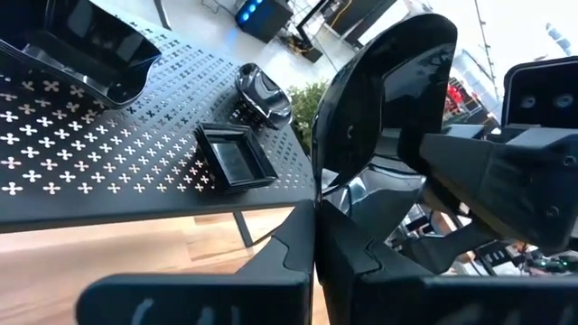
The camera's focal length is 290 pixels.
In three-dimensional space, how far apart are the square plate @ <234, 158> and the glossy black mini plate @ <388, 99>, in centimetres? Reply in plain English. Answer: The square plate @ <234, 158> and the glossy black mini plate @ <388, 99> are 16.9 centimetres apart.
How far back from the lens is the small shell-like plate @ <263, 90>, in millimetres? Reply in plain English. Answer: The depth of the small shell-like plate @ <263, 90> is 372 millimetres.
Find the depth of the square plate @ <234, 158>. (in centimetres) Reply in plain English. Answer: The range from the camera to the square plate @ <234, 158> is 26.9 centimetres.
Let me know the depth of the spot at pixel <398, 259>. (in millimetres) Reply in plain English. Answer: The range from the camera to the spot at pixel <398, 259> is 65 millimetres.
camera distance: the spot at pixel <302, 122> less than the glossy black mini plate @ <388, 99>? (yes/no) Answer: No.
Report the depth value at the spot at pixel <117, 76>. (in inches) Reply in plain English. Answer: The range from the camera to the spot at pixel <117, 76> is 8.9 inches.
